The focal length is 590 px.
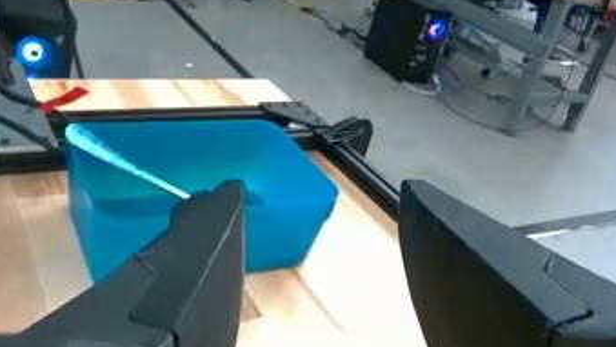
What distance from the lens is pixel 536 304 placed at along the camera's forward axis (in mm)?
67

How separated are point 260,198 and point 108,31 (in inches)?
114.99

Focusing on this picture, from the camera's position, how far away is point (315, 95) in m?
3.102

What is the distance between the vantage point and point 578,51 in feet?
12.077

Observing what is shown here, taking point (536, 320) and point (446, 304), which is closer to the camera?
point (536, 320)

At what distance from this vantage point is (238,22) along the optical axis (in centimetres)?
386.2

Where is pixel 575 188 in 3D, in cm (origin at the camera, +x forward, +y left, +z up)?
(285.5, -125.2, -6.1)

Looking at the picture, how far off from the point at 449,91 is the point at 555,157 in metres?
0.758

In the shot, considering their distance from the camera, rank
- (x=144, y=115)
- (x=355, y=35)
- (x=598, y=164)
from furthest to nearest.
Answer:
(x=355, y=35)
(x=598, y=164)
(x=144, y=115)

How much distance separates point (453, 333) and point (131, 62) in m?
2.963

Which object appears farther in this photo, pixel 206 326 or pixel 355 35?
pixel 355 35

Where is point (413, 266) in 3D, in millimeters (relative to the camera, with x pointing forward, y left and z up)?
(104, -18, -15)

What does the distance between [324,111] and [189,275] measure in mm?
2891

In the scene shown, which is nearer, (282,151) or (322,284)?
(322,284)

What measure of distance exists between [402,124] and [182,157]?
2603mm

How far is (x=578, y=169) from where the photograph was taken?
10.055 feet

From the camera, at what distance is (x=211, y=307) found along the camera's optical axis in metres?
0.071

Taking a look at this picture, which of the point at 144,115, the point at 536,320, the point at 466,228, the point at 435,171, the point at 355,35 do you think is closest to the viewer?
the point at 536,320

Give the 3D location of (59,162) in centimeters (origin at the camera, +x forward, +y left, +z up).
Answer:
(50.0, 21.5, 1.0)

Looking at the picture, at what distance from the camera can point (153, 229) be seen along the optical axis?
1.239ft

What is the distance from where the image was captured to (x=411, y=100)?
3.357m

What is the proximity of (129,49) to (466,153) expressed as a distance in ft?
5.823

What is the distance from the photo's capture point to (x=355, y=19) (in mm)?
4452
